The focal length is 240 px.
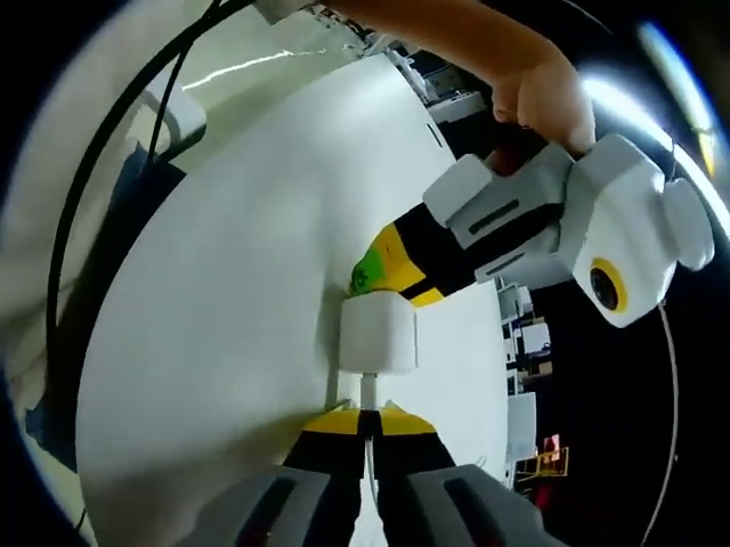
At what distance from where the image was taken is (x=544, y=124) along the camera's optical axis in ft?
0.206

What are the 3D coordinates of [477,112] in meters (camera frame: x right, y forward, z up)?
(2.321, 3.699, 3.737)

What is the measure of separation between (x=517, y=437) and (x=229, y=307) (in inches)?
64.43

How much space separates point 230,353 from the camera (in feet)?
0.259

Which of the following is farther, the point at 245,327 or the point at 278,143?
the point at 278,143

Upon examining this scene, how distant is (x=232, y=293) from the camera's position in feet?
0.281

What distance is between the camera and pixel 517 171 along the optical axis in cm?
6.3

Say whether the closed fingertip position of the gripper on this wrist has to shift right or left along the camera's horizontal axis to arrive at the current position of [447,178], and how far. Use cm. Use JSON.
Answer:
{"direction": "right", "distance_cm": 1.8}

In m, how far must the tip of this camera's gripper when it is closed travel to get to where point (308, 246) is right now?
0.090

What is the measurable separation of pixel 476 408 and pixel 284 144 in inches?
17.81

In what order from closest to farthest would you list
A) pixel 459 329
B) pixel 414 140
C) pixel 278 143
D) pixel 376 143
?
pixel 278 143, pixel 376 143, pixel 459 329, pixel 414 140

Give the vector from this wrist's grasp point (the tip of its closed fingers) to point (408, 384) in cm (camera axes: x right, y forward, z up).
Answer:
(2.2, 5.5, -2.3)

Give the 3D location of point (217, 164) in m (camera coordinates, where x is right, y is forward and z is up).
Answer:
(-0.071, 0.087, 0.059)

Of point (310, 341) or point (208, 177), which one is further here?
point (310, 341)

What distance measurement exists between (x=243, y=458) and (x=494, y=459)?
73.3 centimetres

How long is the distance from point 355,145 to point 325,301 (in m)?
0.172

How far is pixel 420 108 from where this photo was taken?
83.6cm

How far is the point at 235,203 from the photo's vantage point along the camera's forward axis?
94 millimetres

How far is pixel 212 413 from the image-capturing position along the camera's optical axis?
65mm

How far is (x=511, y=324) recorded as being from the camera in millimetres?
2137

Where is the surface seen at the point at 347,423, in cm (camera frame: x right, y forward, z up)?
(-0.8, 8.6, -5.4)

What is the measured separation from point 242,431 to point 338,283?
9.7 centimetres

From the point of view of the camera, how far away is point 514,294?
2.169 m

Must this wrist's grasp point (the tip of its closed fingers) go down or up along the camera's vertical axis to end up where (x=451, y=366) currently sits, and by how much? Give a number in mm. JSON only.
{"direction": "down", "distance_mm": 42}

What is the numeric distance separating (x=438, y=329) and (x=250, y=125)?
262 mm

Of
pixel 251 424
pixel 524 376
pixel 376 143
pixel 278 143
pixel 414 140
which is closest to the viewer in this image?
pixel 251 424

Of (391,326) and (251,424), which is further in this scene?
(391,326)
